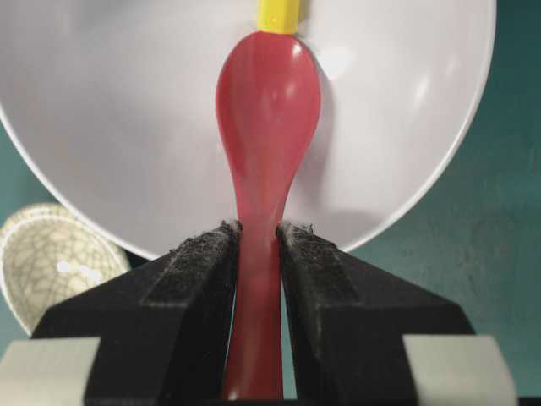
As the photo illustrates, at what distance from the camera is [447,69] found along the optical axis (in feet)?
0.57

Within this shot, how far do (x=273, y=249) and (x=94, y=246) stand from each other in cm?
12.4

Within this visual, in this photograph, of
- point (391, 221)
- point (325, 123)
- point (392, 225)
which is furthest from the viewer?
point (392, 225)

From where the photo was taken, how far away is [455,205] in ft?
0.83

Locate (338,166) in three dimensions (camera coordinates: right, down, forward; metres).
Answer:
(0.027, -0.017, 0.209)

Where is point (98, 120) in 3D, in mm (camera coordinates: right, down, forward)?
(-62, -33, 202)

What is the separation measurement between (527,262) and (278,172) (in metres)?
0.15

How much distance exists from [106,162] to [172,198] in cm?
2.8

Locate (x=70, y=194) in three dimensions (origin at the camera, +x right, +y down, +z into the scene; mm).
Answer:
(-67, -6, 187)

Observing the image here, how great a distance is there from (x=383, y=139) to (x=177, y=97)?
8.4 centimetres

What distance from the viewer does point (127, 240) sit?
19.1 centimetres

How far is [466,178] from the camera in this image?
9.70 inches

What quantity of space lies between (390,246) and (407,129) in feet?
0.28

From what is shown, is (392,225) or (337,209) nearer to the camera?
(337,209)

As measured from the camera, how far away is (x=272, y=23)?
0.657 feet

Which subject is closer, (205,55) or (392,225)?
(205,55)

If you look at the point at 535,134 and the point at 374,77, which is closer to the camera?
the point at 374,77

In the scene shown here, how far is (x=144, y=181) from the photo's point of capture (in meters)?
0.21

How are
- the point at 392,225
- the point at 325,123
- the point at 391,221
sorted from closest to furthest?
the point at 391,221
the point at 325,123
the point at 392,225

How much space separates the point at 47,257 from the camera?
0.27 meters

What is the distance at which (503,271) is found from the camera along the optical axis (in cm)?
26.2

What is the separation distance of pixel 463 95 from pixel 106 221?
0.409 feet

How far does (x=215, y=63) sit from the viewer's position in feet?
0.72
